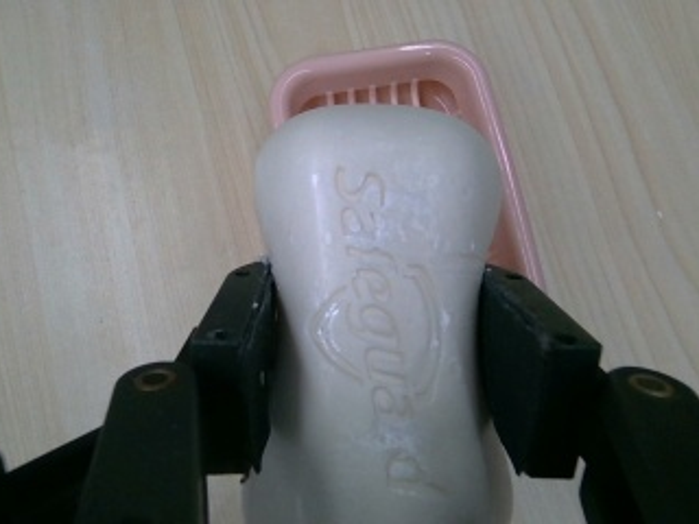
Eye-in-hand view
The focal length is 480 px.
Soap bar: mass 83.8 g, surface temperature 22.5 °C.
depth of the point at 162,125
8.1 inches.
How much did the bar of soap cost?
Can't tell from the photo.
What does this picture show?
A black two-fingered gripper holds a white bar of Safeguard soap above a pink dish on a pale wooden surface.
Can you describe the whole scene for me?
The view looks down on a light wood-grain surface with a pink plastic dish on it. In front of the dish, a white soap bar with engraved lettering sits between two black gripper fingers. Nothing else is on the visible part of the surface.
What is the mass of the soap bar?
83.8 g
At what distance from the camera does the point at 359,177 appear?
3.2 inches.
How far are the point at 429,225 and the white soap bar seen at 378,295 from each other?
0.6 inches.
